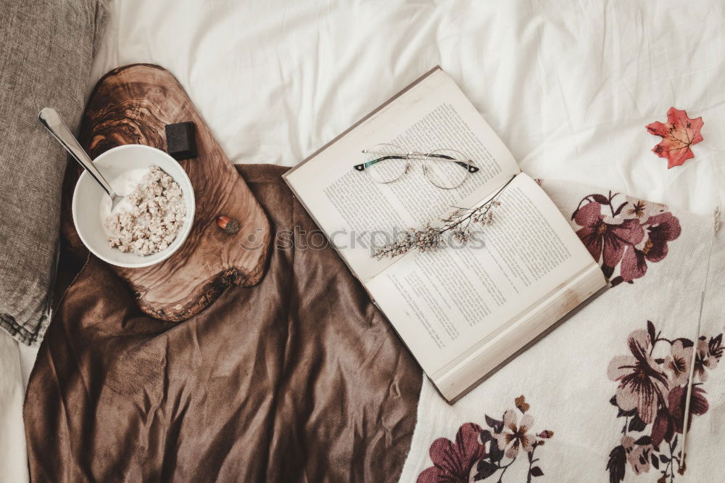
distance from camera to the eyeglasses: 65.2 centimeters
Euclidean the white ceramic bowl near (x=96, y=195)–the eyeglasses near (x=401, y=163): 33.2 centimeters
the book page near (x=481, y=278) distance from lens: 63.0 centimeters
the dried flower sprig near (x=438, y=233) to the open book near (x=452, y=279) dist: 5.3 centimeters
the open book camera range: 62.9 centimeters
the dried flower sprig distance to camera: 63.2 centimeters
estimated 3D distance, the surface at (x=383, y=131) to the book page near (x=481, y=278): 19.6 centimeters
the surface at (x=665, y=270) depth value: 63.3 centimeters
